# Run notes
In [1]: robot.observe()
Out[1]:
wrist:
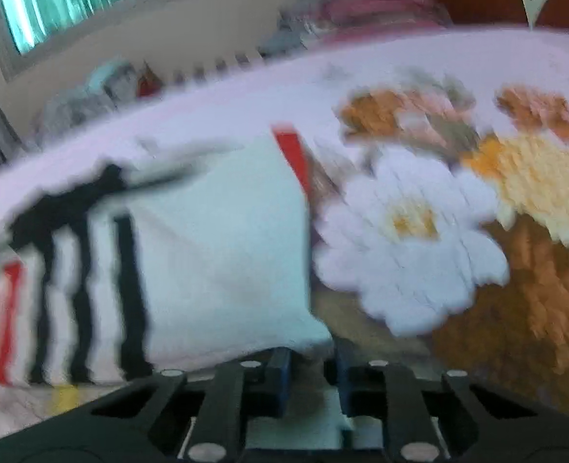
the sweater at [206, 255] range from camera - 21 centimetres
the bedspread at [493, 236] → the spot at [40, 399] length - 29 centimetres
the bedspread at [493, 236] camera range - 19 centimetres
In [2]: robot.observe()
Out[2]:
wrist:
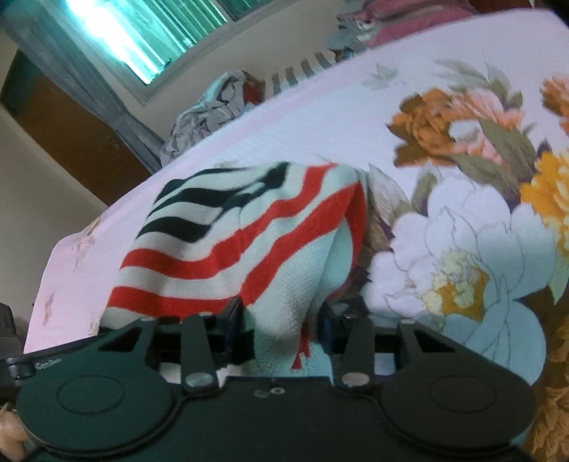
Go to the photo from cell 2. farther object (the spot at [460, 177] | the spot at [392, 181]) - The spot at [392, 181]
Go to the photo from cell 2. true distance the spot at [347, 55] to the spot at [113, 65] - 162 centimetres
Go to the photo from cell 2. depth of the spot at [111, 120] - 149 centimetres
